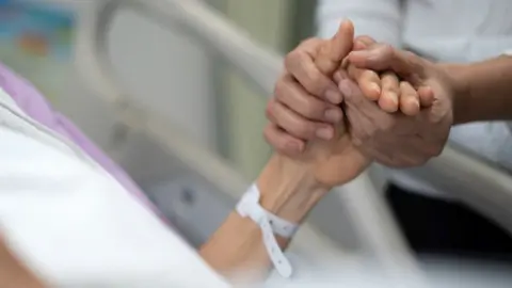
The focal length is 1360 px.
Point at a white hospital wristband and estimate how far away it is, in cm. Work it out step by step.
Pixel: (268, 228)
Endpoints: (248, 190), (291, 273)
Apparent size = √((291 − 248)² + (273 − 190)²) = 93 px
Actual size ≈ 9.5 cm
Depth = focal length × actual size ÷ apparent size = 1360 × 9.5 ÷ 93 = 138.9 cm
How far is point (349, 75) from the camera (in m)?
1.26
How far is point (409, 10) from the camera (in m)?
1.47
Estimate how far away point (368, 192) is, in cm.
133.9
